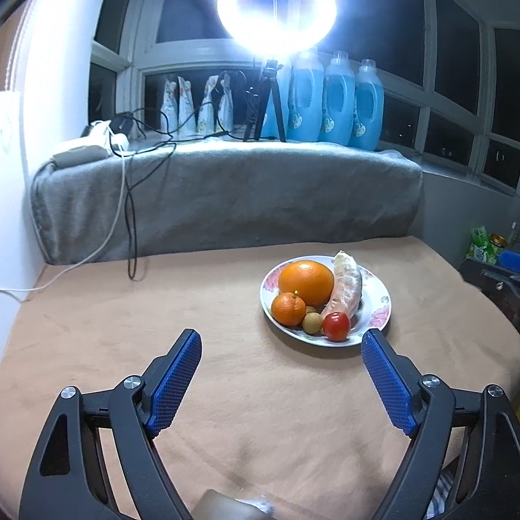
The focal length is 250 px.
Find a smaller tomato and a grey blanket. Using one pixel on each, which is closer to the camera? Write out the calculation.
Smaller tomato: pixel (336, 325), depth ≈ 25.8 cm
Grey blanket: pixel (216, 195), depth ≈ 39.4 cm
Depths: 25.8 < 39.4
Answer: smaller tomato
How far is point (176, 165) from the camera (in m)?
0.346
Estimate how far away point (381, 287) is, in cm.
33.7
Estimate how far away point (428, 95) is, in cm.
102.8
